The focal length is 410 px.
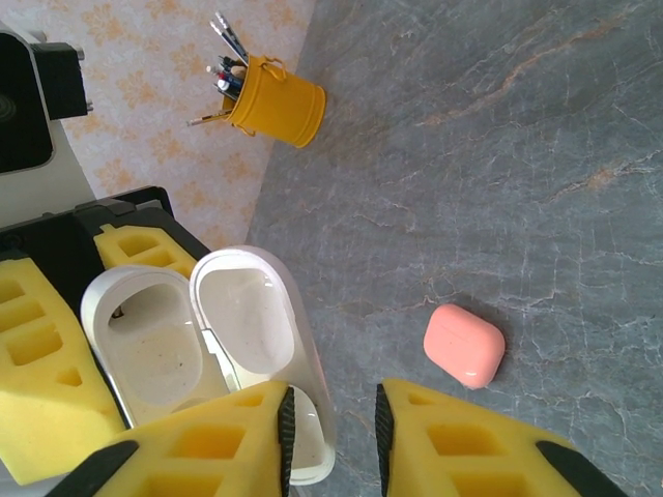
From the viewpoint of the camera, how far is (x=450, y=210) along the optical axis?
13.03 inches

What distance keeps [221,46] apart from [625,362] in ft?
2.322

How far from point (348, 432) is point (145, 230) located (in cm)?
31.3

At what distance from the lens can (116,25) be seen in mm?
604

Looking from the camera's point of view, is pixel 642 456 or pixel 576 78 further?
pixel 576 78

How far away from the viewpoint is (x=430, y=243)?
13.45 inches

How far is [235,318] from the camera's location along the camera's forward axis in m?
0.095

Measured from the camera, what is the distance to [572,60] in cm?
26.7

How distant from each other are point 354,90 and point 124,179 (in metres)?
0.415

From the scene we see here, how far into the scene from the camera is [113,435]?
0.086 m

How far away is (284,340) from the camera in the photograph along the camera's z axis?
9.2 centimetres

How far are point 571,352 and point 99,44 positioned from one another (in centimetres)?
71.3

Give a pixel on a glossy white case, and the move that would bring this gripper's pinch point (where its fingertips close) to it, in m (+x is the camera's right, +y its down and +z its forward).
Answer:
(244, 322), offset (-0.022, -0.017, 0.002)

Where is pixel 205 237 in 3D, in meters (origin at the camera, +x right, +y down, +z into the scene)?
(-0.242, -0.014, 0.754)

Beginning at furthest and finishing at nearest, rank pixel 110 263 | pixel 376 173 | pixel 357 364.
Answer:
pixel 376 173, pixel 357 364, pixel 110 263

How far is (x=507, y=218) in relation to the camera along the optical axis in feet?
0.934

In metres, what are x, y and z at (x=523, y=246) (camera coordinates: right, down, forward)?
(0.126, 0.001, 0.270)

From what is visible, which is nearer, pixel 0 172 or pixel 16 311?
pixel 16 311
